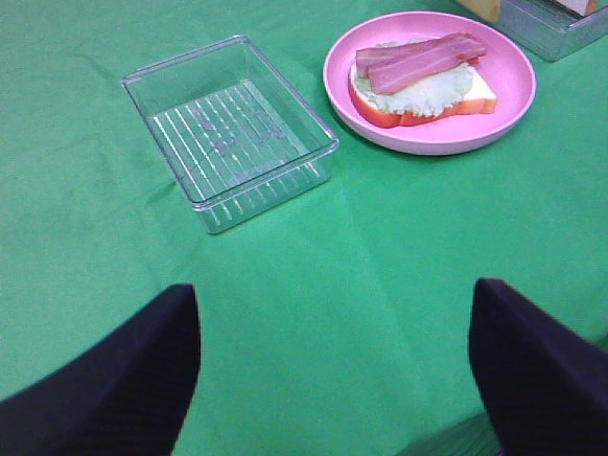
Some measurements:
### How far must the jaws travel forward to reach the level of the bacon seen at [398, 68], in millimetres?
425 mm

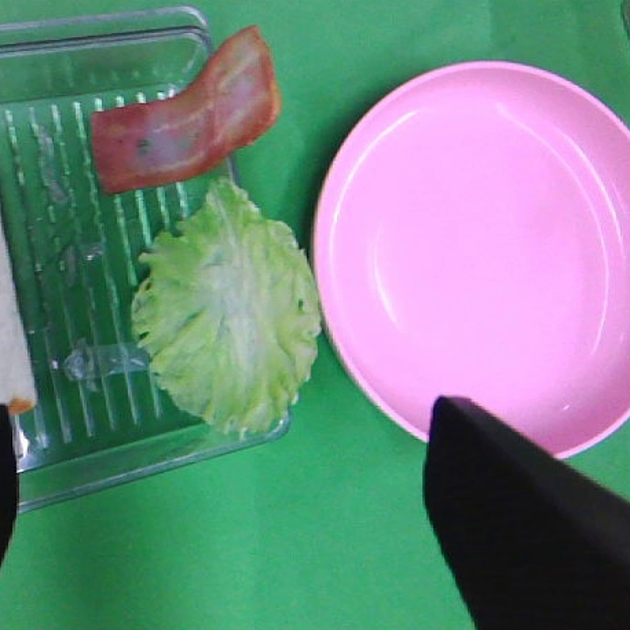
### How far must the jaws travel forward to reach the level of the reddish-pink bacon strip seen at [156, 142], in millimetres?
243 mm

